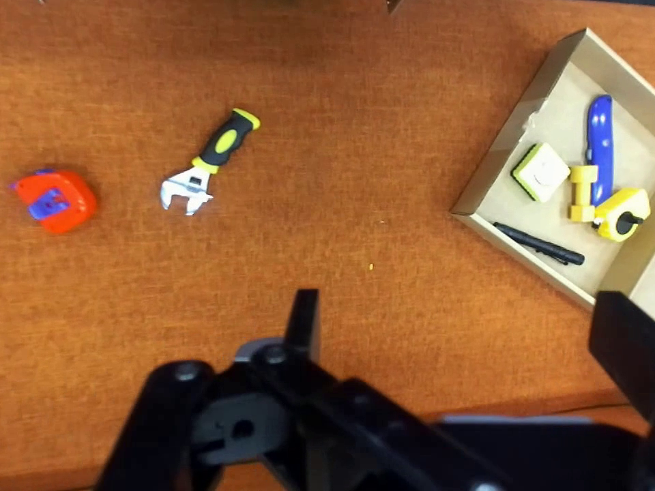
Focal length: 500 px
Prompt: Find the distance between the red tape measure located at x=69, y=204 and the open cardboard box located at x=638, y=101. In centimetres, please. Use a full sentence.
Response: The open cardboard box located at x=638, y=101 lies at a distance from the red tape measure located at x=69, y=204 of about 63.6 cm.

Prompt: i need the depth for the point at x=217, y=284
In centimetres, please. Use a full sentence.
Response: The distance between the lens and the point at x=217, y=284 is 54.6 cm.

Prompt: Give me the depth of the orange couch located at x=338, y=204. In centimetres, please. Use a full sentence.
Response: The camera sees the orange couch located at x=338, y=204 at a depth of 56.4 cm.

Prompt: What's the distance from my viewpoint to the sponge located at x=544, y=173? In centimetres, please. Use a full sentence.
Response: The distance from the camera to the sponge located at x=544, y=173 is 58.0 cm.

Prompt: How far is the orange couch located at x=338, y=204 to the yellow tape measure located at x=622, y=212? In centimetres, please. Use a full sentence.
Response: The orange couch located at x=338, y=204 and the yellow tape measure located at x=622, y=212 sit about 35.3 cm from each other.

Prompt: Is the red tape measure located at x=69, y=204 nearer to the camera than the yellow tape measure located at x=622, y=212, or the other way round? Use a full sentence.
Response: Between the yellow tape measure located at x=622, y=212 and the red tape measure located at x=69, y=204, the one closer to the camera is the red tape measure.

Prompt: For the log: distance between the point at x=217, y=284 and the black pen located at x=539, y=244? In centimetres, please. Use a full sentence.
Response: The direct distance between the point at x=217, y=284 and the black pen located at x=539, y=244 works out to 38.2 cm.

